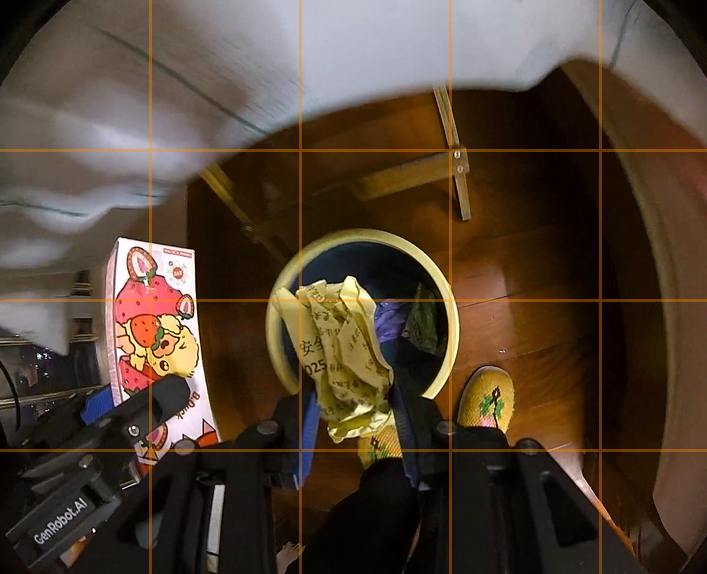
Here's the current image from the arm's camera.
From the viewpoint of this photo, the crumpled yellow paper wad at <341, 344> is 11.1 cm away.
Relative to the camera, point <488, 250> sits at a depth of 48.4 cm.
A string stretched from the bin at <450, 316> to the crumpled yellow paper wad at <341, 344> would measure 19.8 cm.
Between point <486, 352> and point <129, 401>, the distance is 52.9 cm.
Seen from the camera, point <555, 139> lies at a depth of 43.3 cm.
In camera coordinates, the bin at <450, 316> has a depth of 27.8 cm.
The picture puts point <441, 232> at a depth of 51.5 cm.
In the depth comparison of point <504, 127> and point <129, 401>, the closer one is point <129, 401>.
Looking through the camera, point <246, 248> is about 66.6 cm away.
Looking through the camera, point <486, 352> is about 47.4 cm away.
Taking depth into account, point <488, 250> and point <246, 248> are 55.9 cm apart.
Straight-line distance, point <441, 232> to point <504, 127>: 30.5 cm.
